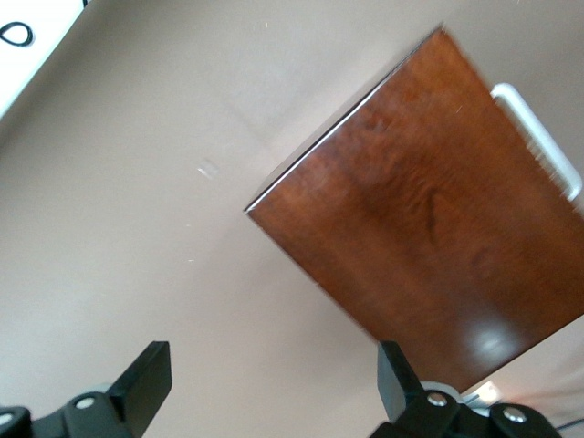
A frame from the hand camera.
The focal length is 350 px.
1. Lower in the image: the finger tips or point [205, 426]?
point [205, 426]
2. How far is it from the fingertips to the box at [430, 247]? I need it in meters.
0.261 m
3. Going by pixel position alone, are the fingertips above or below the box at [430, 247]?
below
